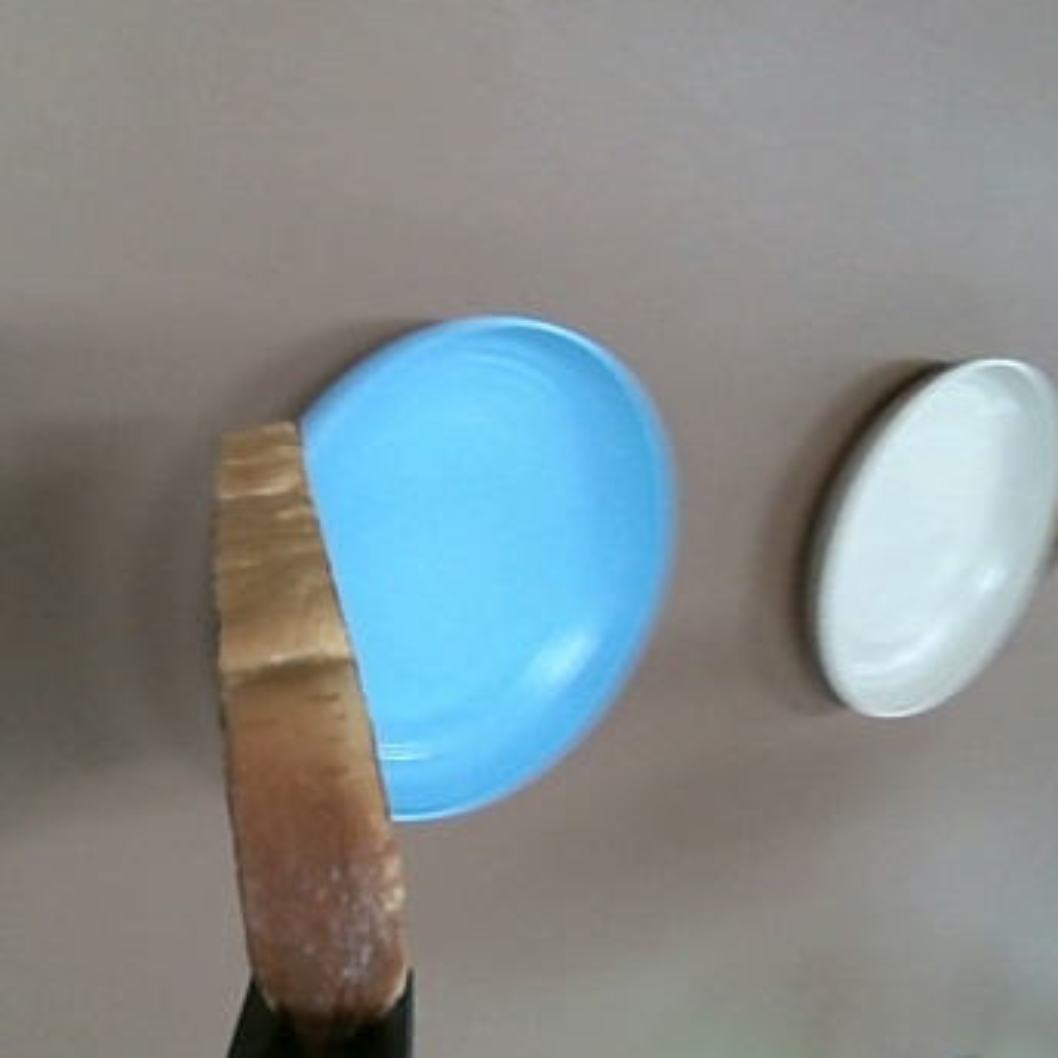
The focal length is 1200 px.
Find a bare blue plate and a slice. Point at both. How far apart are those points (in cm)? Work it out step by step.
Bare blue plate: at (502, 555), depth ≈ 48.7 cm
Slice: at (302, 724), depth ≈ 14.6 cm
Gap in the image plane ≈ 6.0 cm
Depth gap = 48.7 - 14.6 = 34.1 cm
Total distance = √(gap in the image plane² + depth gap²) = √(6.0² + 34.1²) = 34.6 cm
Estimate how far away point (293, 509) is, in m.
0.184
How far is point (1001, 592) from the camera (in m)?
0.695
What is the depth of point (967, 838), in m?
0.819
